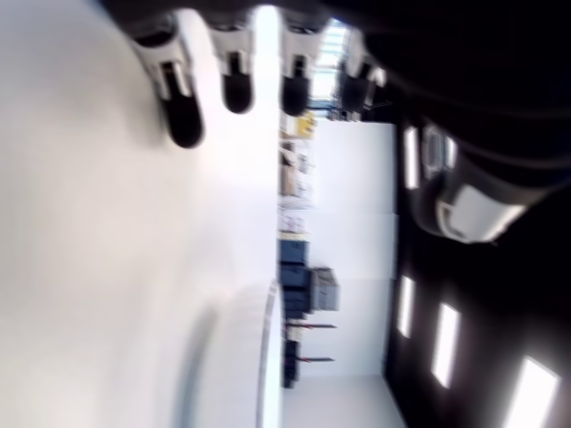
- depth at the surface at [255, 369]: 12.7 centimetres
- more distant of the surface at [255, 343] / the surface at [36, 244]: the surface at [255, 343]
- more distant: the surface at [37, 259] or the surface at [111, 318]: the surface at [111, 318]
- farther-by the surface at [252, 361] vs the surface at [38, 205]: 6.9 centimetres
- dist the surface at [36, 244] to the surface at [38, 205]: 0.8 centimetres
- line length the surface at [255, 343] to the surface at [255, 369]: 1.1 centimetres
